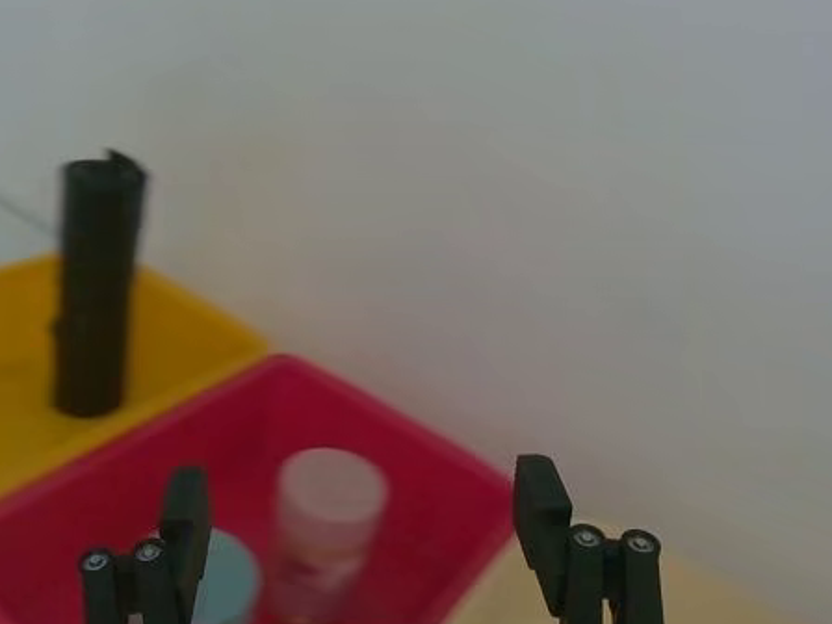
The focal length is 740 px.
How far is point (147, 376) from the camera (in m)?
0.516
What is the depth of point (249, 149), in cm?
52.2
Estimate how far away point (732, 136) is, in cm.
34.5
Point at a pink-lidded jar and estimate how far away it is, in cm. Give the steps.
Position in the image: (333, 494)
Edges: (288, 623), (345, 452)
Size in pixels = √((345 - 288)² + (623 - 452)²) = 180 px
Actual size ≈ 9.0 cm
Depth = focal length · actual size / size in pixels = 740 · 9.0 / 180 = 37.0 cm
